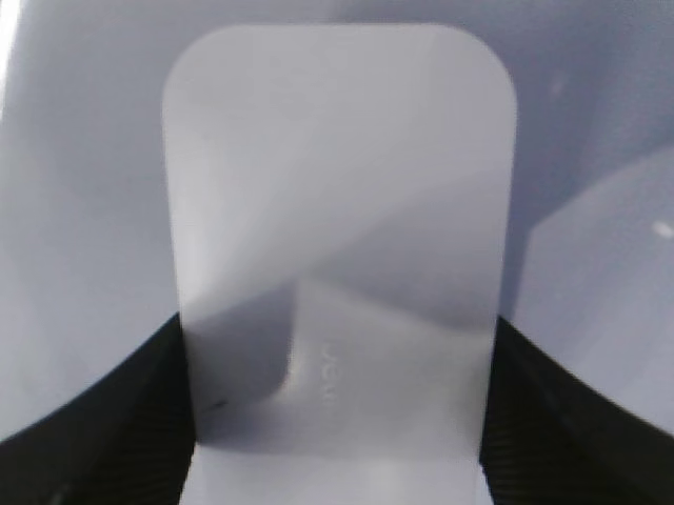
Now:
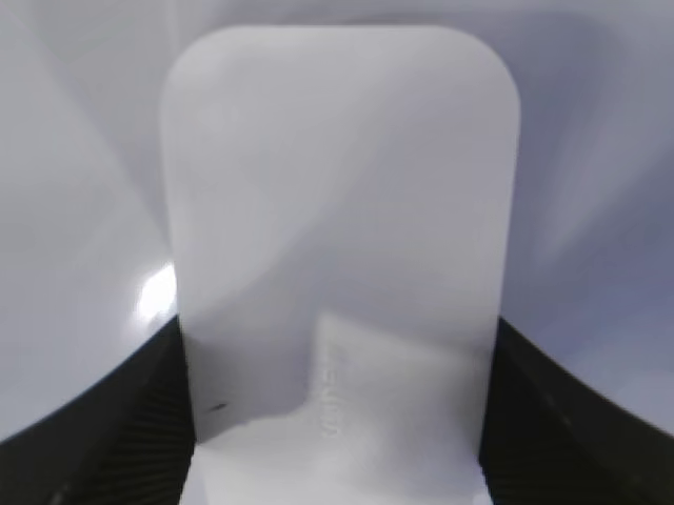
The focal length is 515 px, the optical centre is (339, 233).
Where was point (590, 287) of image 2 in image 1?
[148, 188]
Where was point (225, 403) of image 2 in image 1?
moved
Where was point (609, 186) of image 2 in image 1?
[108, 99]
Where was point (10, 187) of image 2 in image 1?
out of view
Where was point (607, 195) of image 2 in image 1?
[111, 106]
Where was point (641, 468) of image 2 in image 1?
on the gripper
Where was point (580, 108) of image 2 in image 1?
[48, 41]
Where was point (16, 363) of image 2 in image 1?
out of view
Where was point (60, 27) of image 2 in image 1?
out of view
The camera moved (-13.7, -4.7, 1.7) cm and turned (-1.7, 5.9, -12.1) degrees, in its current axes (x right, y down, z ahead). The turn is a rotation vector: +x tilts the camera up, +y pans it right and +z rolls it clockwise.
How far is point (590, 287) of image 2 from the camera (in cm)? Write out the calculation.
Same point in image 1: (148, 188)
Lens distortion: small
Corrected for the turn = (148, 188) rotated by (1.7, -5.9, 12.1) degrees = (101, 124)
Shift in x = 101 - 590 = -489 px
Pixels from centre = 101 - 339 = -238 px
Depth = (focal length * move right - pixels from centre * move ahead) / shift = (515 * (-13.7) - (-238) * 1.7) / (-489) = (-7055.5 - (-404.6)) / (-489) = -6650.9 / (-489) = 13.6 cm
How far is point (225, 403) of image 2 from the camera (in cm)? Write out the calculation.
Same point in image 1: it moved, so can't triangulate
Estimated depth ~ 10.5 cm
